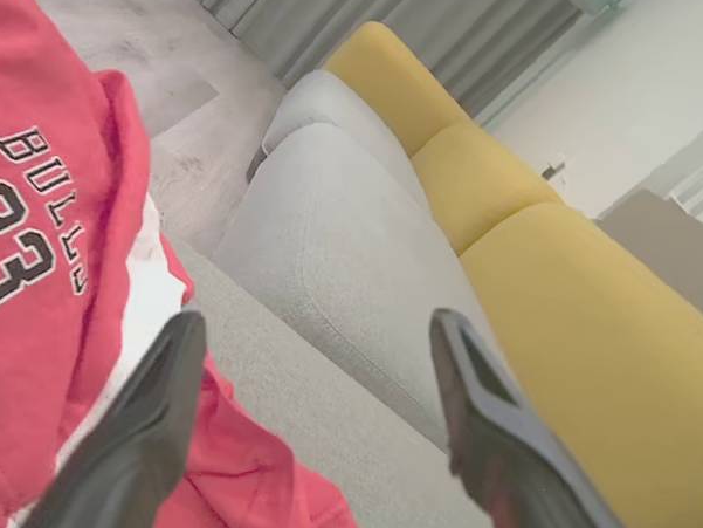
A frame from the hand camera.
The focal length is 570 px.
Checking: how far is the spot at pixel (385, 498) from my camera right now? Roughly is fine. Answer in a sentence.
The camera is separated from the spot at pixel (385, 498) by 35 cm.
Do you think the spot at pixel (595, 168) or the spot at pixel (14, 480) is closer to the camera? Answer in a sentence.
Of the spot at pixel (595, 168) and the spot at pixel (14, 480), the shallower in depth is the spot at pixel (14, 480).
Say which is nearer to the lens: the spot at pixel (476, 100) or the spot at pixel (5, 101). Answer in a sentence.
Of the spot at pixel (476, 100) and the spot at pixel (5, 101), the camera is closer to the spot at pixel (5, 101).
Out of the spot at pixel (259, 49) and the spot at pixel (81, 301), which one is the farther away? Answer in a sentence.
Depth comparison of the spot at pixel (259, 49) and the spot at pixel (81, 301): the farther is the spot at pixel (259, 49).
